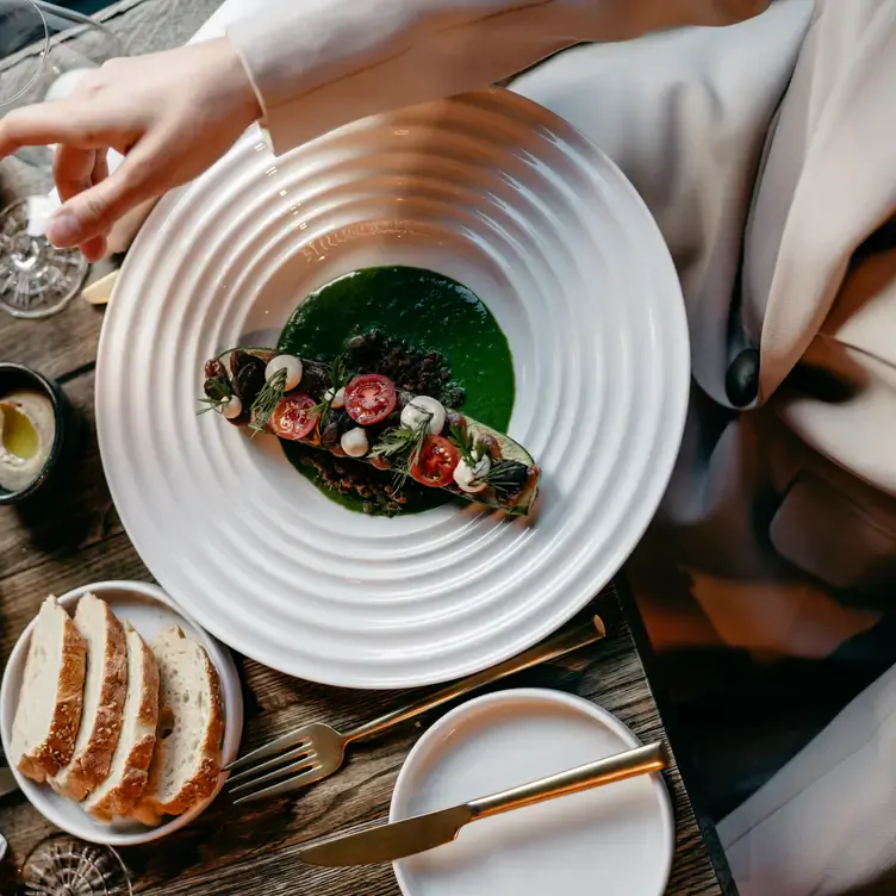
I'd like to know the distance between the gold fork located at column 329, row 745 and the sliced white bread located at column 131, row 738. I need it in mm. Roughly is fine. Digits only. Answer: 99
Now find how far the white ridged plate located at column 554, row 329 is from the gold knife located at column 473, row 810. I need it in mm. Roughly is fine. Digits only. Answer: 249
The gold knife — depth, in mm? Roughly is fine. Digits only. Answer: 665
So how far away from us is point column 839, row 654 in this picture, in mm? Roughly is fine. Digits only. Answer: 845
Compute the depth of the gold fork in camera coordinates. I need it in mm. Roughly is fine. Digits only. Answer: 701
